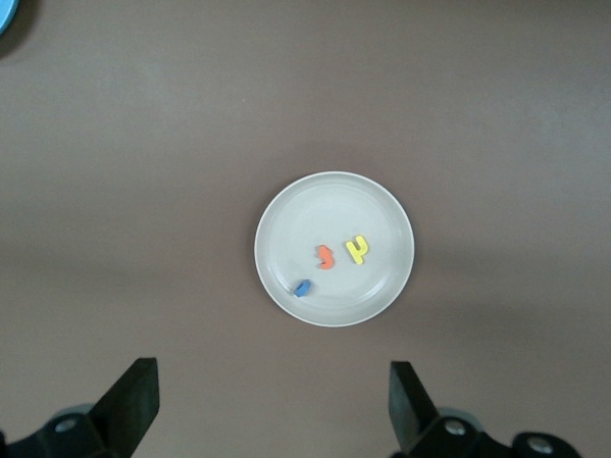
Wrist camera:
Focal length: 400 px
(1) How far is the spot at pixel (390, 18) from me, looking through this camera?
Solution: 463 millimetres
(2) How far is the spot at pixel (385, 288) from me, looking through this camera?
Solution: 507 millimetres
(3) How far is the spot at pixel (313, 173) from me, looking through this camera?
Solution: 470 millimetres
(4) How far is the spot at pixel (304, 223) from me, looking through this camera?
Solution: 505 millimetres
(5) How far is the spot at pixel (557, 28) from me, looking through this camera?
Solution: 459 millimetres
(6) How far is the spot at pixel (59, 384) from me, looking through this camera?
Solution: 565 millimetres
